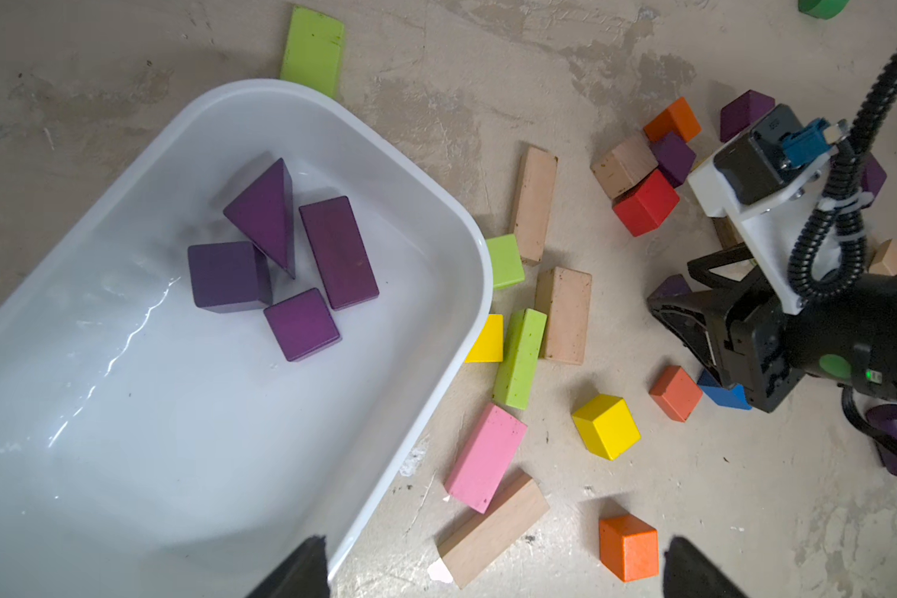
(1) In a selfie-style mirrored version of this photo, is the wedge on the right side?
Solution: yes
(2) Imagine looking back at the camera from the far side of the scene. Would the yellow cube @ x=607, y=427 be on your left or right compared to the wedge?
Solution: left
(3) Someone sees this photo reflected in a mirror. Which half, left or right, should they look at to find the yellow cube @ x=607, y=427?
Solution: left
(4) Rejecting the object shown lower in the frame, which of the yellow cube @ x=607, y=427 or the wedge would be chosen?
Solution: the wedge
